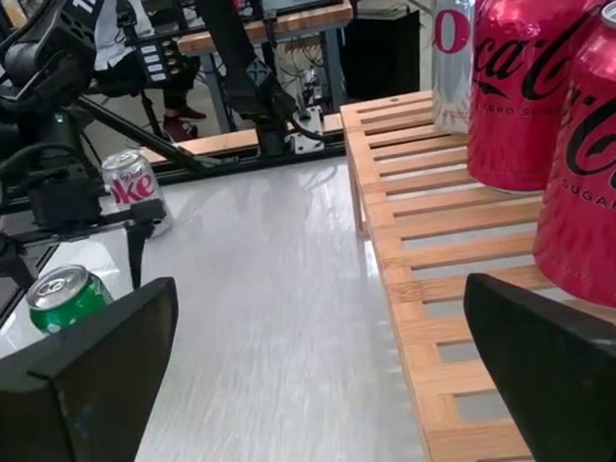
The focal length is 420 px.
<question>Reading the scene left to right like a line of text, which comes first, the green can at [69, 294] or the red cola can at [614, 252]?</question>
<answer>the green can</answer>
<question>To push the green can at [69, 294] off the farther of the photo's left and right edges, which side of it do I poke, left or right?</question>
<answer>left</answer>
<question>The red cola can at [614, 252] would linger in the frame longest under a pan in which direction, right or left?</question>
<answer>right</answer>
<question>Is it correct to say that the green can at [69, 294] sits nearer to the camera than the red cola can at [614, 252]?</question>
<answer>no</answer>
